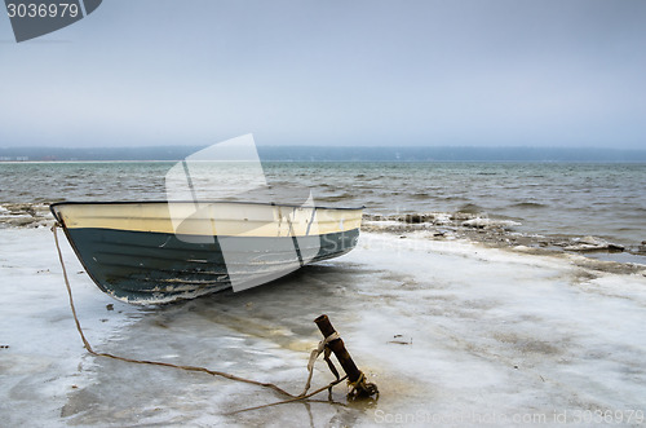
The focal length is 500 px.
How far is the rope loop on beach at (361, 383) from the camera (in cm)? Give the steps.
Opposite edges: (348, 393), (379, 393)
Physical size ≈ 18.8 cm
Size in pixels = 379 - 348 = 31 px
Depth = focal length × physical size / size in pixels = 500 × 18.8 / 31 = 303.2 cm
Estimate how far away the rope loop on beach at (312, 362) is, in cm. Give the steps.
Opposite edges: (336, 331), (301, 395)
Physical size ≈ 43.8 cm
Size in pixels = √((336 - 301)² + (395 - 331)²) = 73 px
Depth = focal length × physical size / size in pixels = 500 × 43.8 / 73 = 300.0 cm
